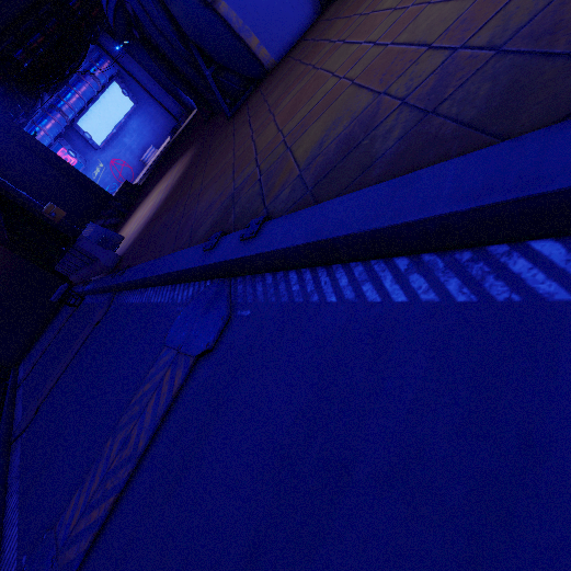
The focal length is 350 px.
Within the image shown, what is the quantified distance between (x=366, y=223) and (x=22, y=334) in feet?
55.5

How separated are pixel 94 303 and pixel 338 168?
7.95 meters

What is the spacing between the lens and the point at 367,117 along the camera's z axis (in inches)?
111

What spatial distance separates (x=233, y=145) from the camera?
654 centimetres

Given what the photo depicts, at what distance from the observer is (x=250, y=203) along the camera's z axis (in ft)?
12.3

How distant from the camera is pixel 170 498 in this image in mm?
1944

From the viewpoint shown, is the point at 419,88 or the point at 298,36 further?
the point at 298,36

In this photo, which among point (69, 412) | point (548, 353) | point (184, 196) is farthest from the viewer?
point (184, 196)

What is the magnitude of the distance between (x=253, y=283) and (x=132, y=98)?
4544cm

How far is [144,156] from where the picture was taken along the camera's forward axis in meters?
39.8

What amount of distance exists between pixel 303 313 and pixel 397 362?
77 centimetres

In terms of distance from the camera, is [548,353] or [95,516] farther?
[95,516]

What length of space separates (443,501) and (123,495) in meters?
2.22

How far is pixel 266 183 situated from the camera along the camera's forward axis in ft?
12.3

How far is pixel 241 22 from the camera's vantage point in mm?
7898

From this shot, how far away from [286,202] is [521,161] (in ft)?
6.19

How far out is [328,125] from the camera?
3400 millimetres

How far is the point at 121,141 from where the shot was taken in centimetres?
3978

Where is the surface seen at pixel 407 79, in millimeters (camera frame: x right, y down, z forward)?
(910, -1529, 2711)

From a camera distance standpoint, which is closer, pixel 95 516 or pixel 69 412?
pixel 95 516

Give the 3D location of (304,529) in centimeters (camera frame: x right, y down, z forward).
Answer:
(7, 92, 126)

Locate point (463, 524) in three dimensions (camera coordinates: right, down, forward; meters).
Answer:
(0.50, 0.67, 0.93)

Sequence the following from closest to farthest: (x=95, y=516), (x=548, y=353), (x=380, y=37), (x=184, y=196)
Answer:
(x=548, y=353), (x=95, y=516), (x=380, y=37), (x=184, y=196)
